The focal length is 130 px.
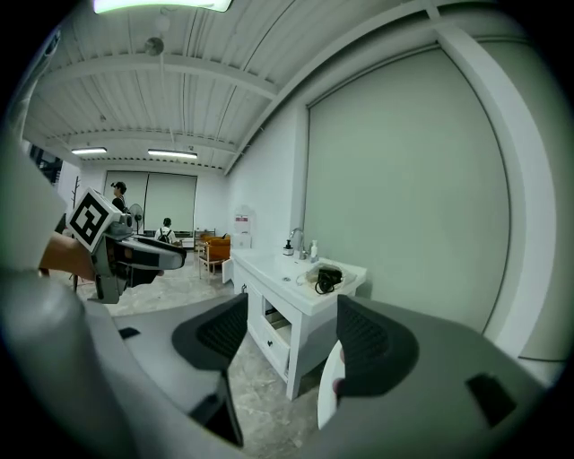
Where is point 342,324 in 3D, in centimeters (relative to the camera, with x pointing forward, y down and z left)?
(7.9, 6.7, -3.7)

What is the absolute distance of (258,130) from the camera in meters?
2.387

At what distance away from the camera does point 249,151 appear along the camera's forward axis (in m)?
2.714

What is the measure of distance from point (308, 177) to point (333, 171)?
1.097 feet

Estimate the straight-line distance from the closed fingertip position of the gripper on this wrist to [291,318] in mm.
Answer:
524

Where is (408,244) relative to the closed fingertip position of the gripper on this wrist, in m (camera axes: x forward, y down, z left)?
(0.550, 0.041, -0.718)

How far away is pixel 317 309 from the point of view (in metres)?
0.449

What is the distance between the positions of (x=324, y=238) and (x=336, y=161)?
27.52 inches

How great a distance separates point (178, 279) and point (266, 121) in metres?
3.318

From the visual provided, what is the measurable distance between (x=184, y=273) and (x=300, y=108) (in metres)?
3.431

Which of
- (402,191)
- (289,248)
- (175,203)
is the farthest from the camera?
(175,203)

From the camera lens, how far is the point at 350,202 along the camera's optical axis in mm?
1001

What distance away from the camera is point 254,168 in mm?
2361

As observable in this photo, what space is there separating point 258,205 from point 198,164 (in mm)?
4019

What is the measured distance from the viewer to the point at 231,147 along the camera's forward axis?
9.805 feet

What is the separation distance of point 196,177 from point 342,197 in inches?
203.99

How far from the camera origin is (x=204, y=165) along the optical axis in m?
4.235

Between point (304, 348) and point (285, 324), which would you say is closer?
point (304, 348)

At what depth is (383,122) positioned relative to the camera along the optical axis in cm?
73.8

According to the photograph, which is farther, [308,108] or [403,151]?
[308,108]

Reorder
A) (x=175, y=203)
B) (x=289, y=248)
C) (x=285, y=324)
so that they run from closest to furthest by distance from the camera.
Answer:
(x=285, y=324), (x=289, y=248), (x=175, y=203)

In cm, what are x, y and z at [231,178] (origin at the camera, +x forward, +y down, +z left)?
(413.7, -164.5, 190.6)

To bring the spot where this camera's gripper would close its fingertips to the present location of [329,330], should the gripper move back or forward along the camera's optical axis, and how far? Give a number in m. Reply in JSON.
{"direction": "forward", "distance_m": 0.506}

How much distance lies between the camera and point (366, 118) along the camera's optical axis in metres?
0.845

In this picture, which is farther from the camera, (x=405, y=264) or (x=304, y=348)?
(x=405, y=264)

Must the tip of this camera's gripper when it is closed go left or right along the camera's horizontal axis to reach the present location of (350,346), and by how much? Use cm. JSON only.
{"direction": "right", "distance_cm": 4.5}

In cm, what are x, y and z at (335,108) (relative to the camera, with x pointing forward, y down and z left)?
(108.8, -124.8, -47.8)
